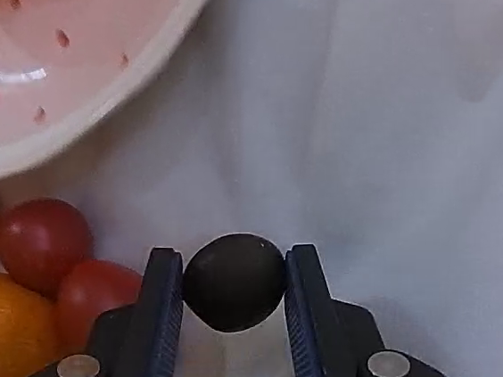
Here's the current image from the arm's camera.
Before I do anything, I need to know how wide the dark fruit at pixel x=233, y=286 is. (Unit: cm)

Looks like 2.4 cm.

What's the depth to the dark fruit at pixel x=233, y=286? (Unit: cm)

The depth is 11.6 cm.

